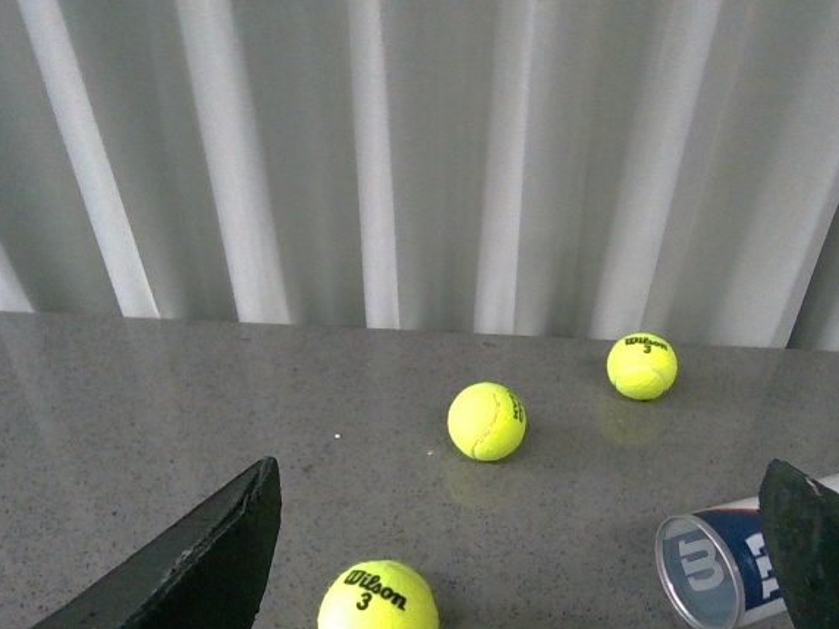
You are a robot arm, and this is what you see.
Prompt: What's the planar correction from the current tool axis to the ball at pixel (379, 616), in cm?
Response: Left: 5.3 cm and down: 20.7 cm.

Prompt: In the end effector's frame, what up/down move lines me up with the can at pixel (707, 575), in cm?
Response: Down: 26.6 cm.

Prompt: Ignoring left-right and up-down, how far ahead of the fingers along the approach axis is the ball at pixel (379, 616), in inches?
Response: 5.0 in.

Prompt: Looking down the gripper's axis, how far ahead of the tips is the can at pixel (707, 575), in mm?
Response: 201 mm.

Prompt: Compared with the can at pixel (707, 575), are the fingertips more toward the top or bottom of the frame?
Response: Top.

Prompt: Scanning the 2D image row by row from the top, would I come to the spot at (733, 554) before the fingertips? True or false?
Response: False.

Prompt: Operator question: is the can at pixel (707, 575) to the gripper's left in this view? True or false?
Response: False.

